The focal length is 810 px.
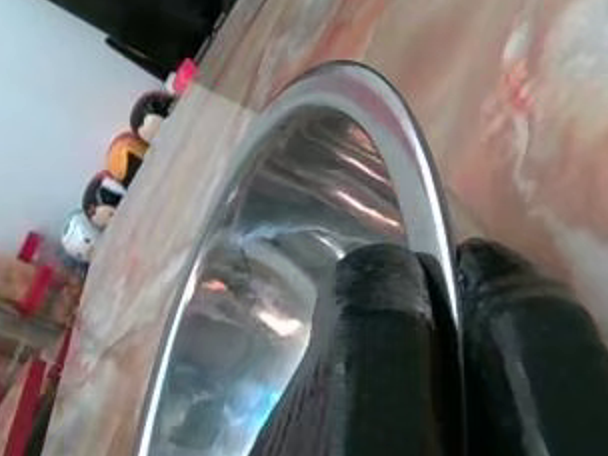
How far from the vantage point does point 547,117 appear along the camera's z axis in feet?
0.638

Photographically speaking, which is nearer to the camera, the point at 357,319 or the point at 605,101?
the point at 357,319

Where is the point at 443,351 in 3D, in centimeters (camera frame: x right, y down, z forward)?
(1.3, 1.2, 7.5)

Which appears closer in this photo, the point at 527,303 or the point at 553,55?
the point at 527,303

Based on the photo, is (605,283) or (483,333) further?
(605,283)

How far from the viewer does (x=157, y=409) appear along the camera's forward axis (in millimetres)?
220

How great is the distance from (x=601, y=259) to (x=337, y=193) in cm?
5.8

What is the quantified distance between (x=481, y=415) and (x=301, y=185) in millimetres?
119

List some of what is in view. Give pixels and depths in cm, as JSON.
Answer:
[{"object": "plate", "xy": [253, 337], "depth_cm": 21.0}]

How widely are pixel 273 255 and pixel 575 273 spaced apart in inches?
2.89

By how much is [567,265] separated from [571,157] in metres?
0.029

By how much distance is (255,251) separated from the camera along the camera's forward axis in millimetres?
202

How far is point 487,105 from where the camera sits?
0.223m

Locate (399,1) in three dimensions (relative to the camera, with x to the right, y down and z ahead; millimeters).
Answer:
(43, -100, 357)

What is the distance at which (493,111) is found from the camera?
0.219 meters

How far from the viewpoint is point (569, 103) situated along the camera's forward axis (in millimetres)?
190

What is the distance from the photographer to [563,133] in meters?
0.186

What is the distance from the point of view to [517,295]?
7.8cm
